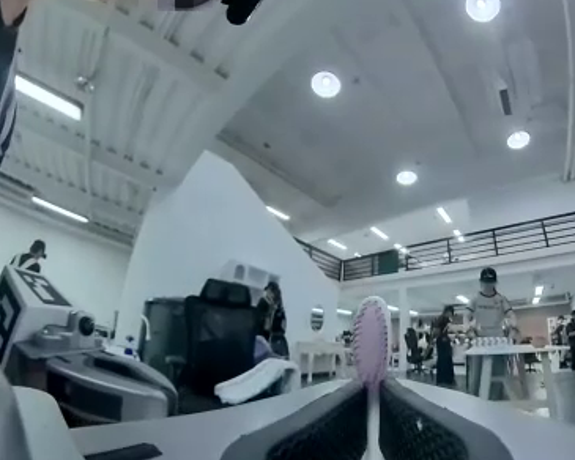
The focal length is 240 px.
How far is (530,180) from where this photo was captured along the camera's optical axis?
157.01 inches

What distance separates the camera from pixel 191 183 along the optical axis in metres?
3.683

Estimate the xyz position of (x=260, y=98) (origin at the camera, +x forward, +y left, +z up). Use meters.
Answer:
(5.540, 0.752, 3.052)

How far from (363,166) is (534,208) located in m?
4.764

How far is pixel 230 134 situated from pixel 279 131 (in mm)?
1435

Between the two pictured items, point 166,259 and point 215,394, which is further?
point 166,259

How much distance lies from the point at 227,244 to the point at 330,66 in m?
3.902

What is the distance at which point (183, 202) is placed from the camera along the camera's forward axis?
3.486 metres

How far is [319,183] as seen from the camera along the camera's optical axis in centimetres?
774.3

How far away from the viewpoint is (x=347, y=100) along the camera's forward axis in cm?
494.8

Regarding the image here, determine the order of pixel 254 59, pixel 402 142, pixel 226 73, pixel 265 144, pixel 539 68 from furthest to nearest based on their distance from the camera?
1. pixel 265 144
2. pixel 402 142
3. pixel 539 68
4. pixel 226 73
5. pixel 254 59

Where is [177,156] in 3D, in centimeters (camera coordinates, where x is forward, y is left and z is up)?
(255.2, 116.7, 76.0)

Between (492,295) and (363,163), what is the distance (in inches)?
210.80

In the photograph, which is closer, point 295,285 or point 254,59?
point 254,59

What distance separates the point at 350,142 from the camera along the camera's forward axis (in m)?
5.939

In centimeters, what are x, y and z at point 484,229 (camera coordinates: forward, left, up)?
(466.7, -490.1, 17.0)

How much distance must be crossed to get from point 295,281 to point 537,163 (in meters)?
6.639

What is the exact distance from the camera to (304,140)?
638.0 cm

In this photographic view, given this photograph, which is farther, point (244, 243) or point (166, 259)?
point (244, 243)

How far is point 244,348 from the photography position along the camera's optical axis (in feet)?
4.947

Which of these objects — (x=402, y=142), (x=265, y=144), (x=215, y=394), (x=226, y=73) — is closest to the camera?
(x=215, y=394)

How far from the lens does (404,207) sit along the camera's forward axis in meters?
6.541

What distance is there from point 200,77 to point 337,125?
4.459 m
